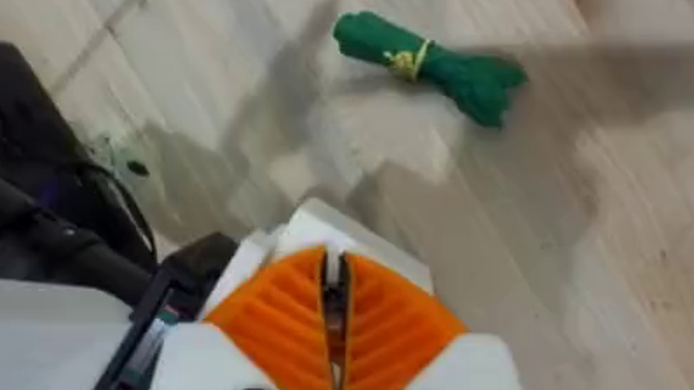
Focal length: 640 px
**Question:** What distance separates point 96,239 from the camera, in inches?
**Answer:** around 9 in

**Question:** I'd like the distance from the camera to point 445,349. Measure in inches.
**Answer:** around 5 in

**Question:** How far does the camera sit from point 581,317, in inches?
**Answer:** around 14 in

